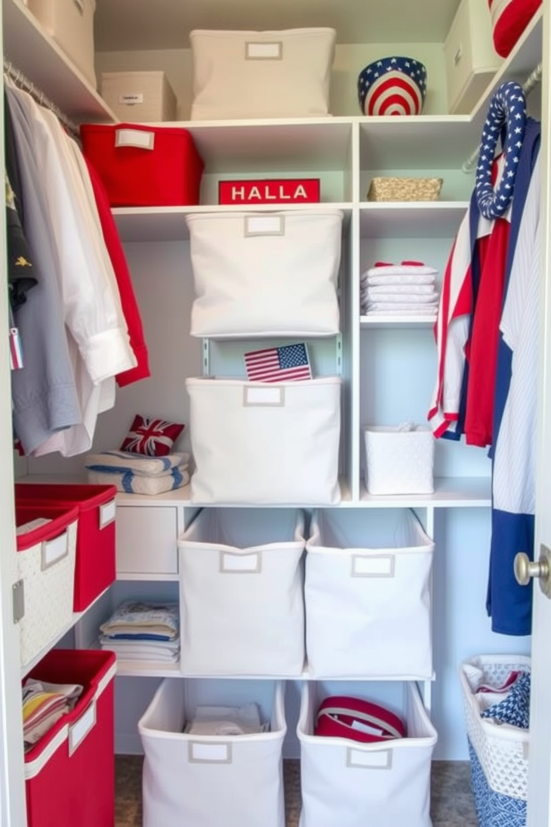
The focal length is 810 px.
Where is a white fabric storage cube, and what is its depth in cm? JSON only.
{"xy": [369, 594], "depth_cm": 180.5}
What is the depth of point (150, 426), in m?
2.114
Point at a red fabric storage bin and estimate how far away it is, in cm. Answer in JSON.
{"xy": [88, 532], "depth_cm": 157.0}
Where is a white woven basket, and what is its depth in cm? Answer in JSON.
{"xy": [491, 735], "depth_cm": 163.2}
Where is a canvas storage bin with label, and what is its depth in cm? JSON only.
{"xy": [242, 593], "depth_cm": 182.3}
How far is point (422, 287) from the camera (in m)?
1.864
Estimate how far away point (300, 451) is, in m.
1.796
